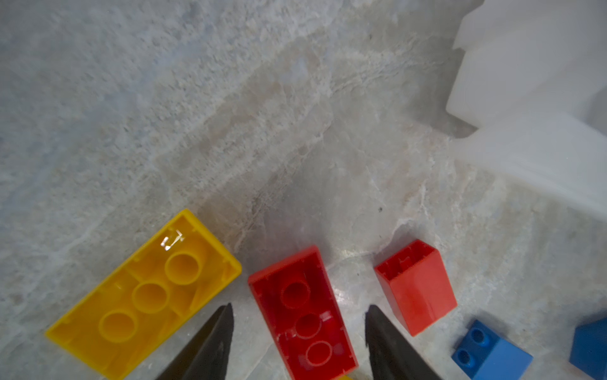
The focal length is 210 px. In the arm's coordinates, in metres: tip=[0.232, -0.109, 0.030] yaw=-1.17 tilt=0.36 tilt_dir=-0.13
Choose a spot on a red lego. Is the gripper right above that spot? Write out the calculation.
Red lego: pixel (291, 290)
Where the gripper would land: (296, 312)
Gap right in the image ~ -0.002 m
Gap up in the image ~ 0.008 m
Image right, in the arm's axes = (cos(yaw), sin(yaw)) = (cos(-1.17), sin(-1.17)) = (0.390, -0.921)
Image up, in the arm's axes = (-sin(yaw), cos(yaw)) = (0.921, 0.390)
Move = gap right * image right + gap up * image up = -0.002 * (0.390, -0.921) + 0.008 * (0.921, 0.390) = (0.007, 0.005) m
Goal = tip + move = (0.232, -0.109) + (0.007, 0.005) = (0.239, -0.104) m
Distance to move = sqrt(0.007**2 + 0.005**2) = 0.009 m
Lined up (within 0.02 m)? 0.009 < 0.02, so yes
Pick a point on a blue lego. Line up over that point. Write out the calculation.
Blue lego: pixel (490, 359)
Where the gripper would land: (296, 312)
Gap right in the image ~ 0.128 m
Gap up in the image ~ -0.054 m
Image right, in the arm's axes = (cos(yaw), sin(yaw)) = (cos(-1.17), sin(-1.17)) = (0.390, -0.921)
Image up, in the arm's axes = (-sin(yaw), cos(yaw)) = (0.921, 0.390)
Move = gap right * image right + gap up * image up = 0.128 * (0.390, -0.921) + (-0.054) * (0.921, 0.390) = (0.000, -0.139) m
Goal = tip + move = (0.232, -0.109) + (0.000, -0.139) = (0.232, -0.248) m
Distance to move = sqrt(0.000**2 + (-0.139)**2) = 0.139 m
Lined up already (within 0.02 m)? 0.139 >= 0.02, so no
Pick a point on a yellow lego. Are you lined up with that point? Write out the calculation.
Yellow lego: pixel (119, 323)
Where the gripper would land: (296, 312)
Gap right in the image ~ -0.070 m
Gap up in the image ~ 0.005 m (measured parallel to the ground, though from here the point appears below the landing spot)
Image right, in the arm's axes = (cos(yaw), sin(yaw)) = (cos(-1.17), sin(-1.17)) = (0.390, -0.921)
Image up, in the arm's axes = (-sin(yaw), cos(yaw)) = (0.921, 0.390)
Move = gap right * image right + gap up * image up = -0.070 * (0.390, -0.921) + 0.005 * (0.921, 0.390) = (-0.023, 0.066) m
Goal = tip + move = (0.232, -0.109) + (-0.023, 0.066) = (0.209, -0.043) m
Distance to move = sqrt((-0.023)**2 + 0.066**2) = 0.070 m
Lined up (within 0.02 m)? 0.070 >= 0.02, so no
